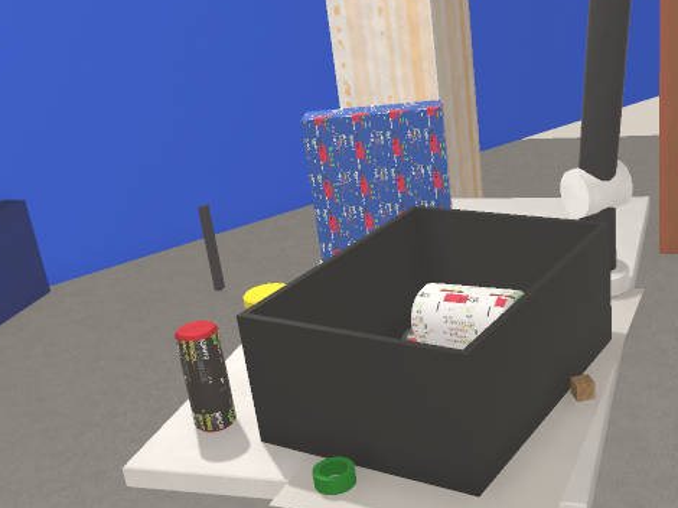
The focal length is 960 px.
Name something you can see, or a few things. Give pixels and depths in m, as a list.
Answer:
- block (583,387): 1.147 m
- can (205,375): 1.180 m

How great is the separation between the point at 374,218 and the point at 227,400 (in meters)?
0.386

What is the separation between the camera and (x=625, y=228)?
1687 millimetres

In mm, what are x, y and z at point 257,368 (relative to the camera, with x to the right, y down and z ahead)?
(-95, 134, 1127)

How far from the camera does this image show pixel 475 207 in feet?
6.259

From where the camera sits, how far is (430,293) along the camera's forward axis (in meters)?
1.185

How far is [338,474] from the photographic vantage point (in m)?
1.079

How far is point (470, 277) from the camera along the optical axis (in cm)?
138.6

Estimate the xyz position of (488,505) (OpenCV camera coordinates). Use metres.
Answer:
(0.156, 0.263, 0.983)

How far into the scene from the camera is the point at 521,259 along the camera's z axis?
4.348ft

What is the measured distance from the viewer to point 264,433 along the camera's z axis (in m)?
1.163

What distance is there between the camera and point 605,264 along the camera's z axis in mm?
1242

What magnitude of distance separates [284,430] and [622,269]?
60.3 cm
